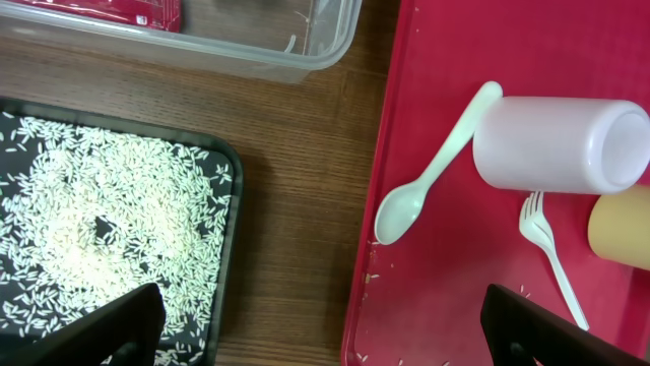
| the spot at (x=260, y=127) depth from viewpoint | 10 in |
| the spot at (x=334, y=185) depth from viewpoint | 10 in |
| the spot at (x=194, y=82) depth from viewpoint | 9 in |
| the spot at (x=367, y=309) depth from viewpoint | 11 in |
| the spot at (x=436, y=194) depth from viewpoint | 11 in |
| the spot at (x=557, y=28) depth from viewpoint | 11 in |
